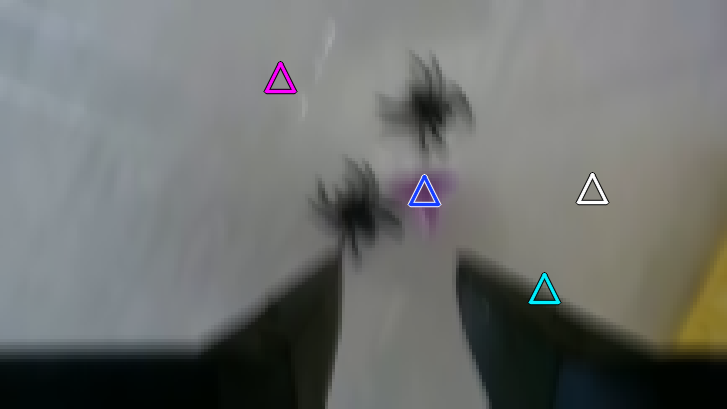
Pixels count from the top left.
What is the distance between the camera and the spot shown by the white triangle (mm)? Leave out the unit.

146

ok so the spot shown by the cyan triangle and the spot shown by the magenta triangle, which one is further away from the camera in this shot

spot shown by the cyan triangle

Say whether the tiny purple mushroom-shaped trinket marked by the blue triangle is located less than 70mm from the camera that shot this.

no

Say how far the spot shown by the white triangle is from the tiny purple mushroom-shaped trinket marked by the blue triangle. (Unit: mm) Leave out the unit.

70

